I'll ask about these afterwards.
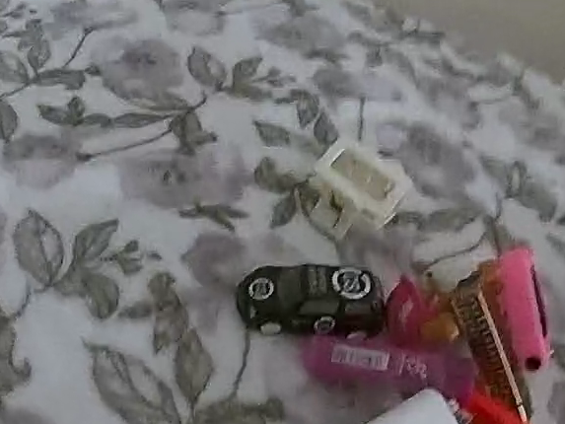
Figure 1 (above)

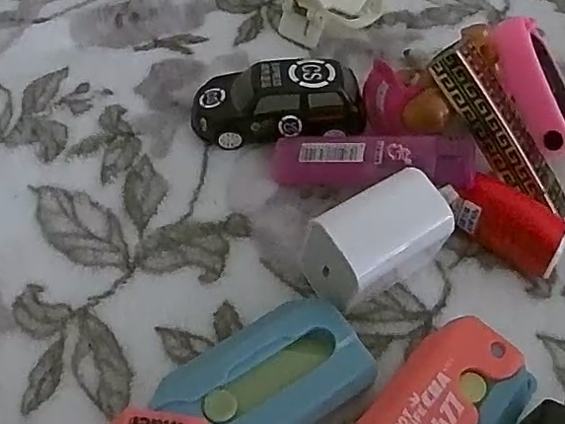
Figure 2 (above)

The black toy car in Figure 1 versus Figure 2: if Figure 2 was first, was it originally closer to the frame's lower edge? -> no
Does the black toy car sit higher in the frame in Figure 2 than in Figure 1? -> yes
